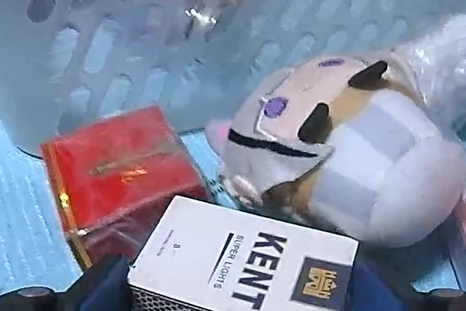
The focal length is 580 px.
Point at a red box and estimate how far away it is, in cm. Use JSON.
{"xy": [123, 171], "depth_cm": 19.2}
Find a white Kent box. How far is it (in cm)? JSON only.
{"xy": [247, 281], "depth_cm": 14.3}
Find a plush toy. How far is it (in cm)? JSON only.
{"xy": [348, 157], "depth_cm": 15.2}
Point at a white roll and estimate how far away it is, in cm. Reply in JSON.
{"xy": [458, 55], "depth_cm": 22.0}
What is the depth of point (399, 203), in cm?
14.5
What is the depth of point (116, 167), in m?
0.195
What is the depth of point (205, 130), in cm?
25.0
